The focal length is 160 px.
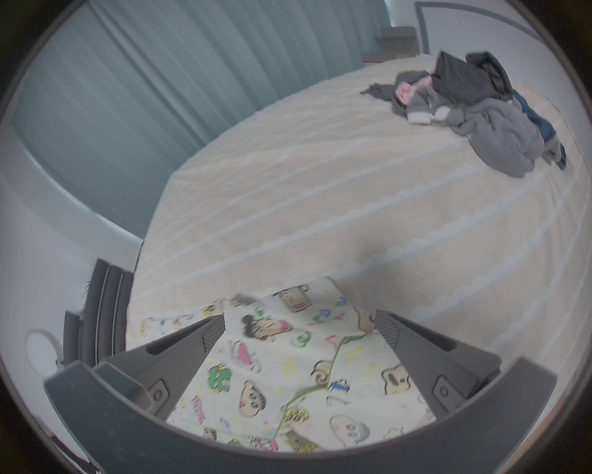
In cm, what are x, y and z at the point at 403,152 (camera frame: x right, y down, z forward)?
(20.0, -15.6, 23.9)

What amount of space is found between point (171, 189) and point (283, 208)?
0.798m

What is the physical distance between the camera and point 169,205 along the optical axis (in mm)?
605

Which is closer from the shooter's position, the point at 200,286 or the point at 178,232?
the point at 200,286

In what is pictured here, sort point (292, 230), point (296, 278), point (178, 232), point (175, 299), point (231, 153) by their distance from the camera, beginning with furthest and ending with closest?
point (231, 153) > point (178, 232) > point (175, 299) > point (292, 230) > point (296, 278)

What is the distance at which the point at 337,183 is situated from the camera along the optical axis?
266 mm

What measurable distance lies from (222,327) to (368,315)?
0.484ft

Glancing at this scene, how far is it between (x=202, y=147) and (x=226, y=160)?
0.860 m

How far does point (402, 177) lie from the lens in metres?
0.220

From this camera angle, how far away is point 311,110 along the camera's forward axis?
0.476m

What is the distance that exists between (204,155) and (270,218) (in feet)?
2.450

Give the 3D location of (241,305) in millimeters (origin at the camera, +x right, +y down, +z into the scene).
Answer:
(-75, 94, 203)

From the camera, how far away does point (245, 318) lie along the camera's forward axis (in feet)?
0.633

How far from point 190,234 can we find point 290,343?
1.270ft

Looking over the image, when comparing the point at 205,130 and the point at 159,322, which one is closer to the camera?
the point at 159,322

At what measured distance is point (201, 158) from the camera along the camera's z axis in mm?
716

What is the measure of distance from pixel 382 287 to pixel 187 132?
1454 mm

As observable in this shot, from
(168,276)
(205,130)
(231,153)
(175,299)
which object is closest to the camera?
(175,299)

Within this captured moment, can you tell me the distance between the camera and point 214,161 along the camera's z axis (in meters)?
0.568

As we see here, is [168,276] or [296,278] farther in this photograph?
[168,276]

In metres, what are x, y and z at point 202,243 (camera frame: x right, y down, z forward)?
(-0.220, 0.015, 0.343)

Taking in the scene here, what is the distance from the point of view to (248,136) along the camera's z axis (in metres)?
0.573

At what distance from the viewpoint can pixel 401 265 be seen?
0.551 ft
